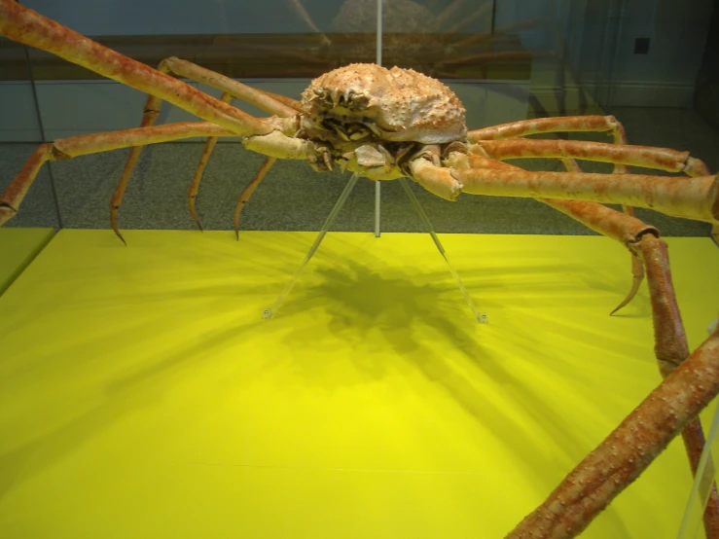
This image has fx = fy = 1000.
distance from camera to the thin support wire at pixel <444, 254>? Somewhere near 77.4 inches.
